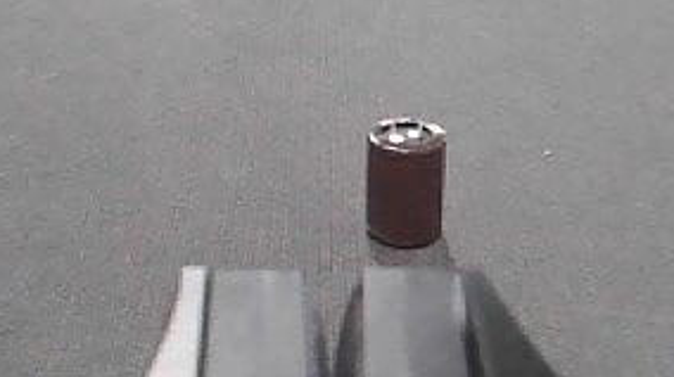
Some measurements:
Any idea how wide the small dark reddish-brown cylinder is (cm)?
3.1
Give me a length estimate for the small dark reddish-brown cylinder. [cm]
5.1
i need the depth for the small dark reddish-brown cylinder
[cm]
46.5
